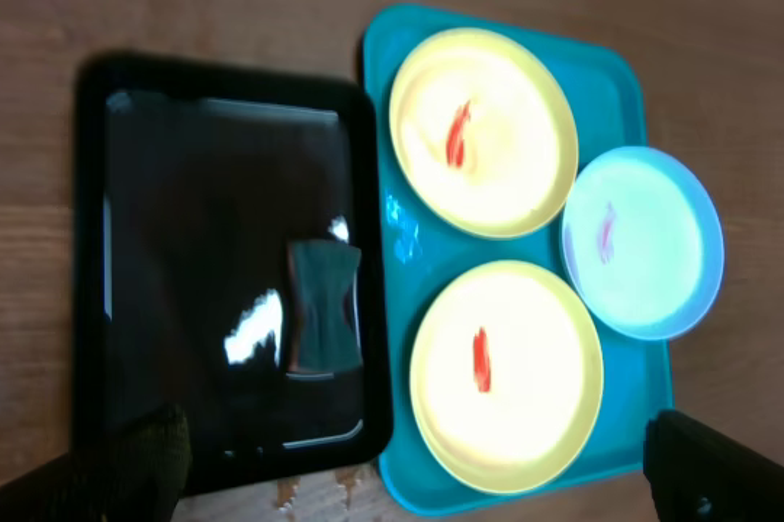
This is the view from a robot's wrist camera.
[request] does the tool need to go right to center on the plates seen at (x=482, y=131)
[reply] Yes.
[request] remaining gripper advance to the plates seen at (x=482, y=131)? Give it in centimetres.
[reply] Roughly 36.2 cm.
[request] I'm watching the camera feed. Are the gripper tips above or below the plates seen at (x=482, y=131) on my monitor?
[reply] Below.
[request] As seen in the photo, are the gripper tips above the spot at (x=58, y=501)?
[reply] Yes.
